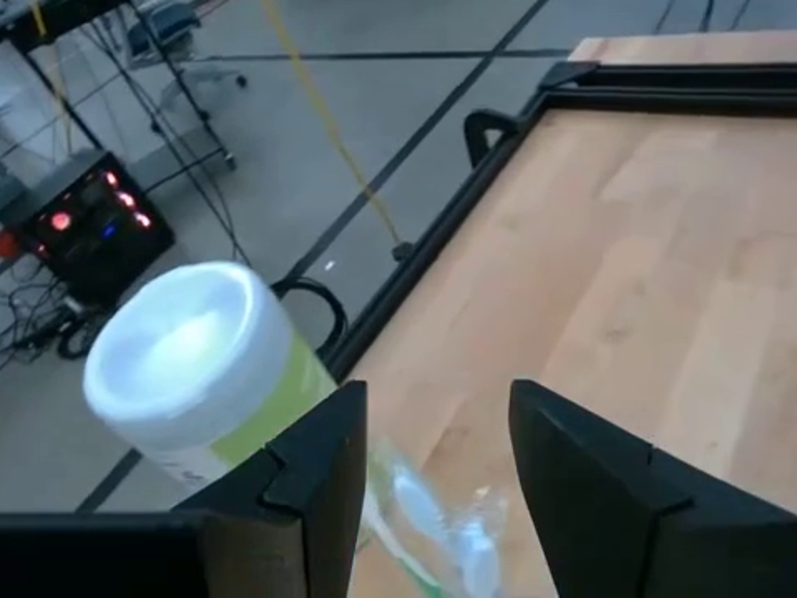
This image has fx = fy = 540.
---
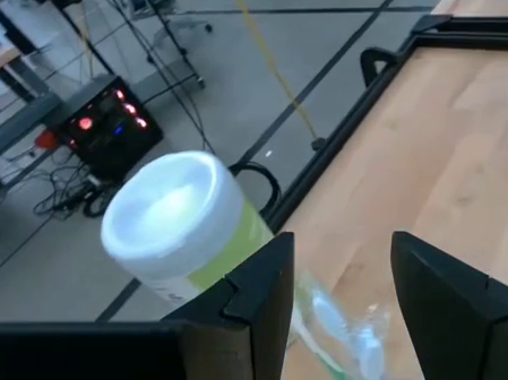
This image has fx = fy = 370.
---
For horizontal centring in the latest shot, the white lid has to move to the right.
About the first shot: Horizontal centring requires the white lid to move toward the right.
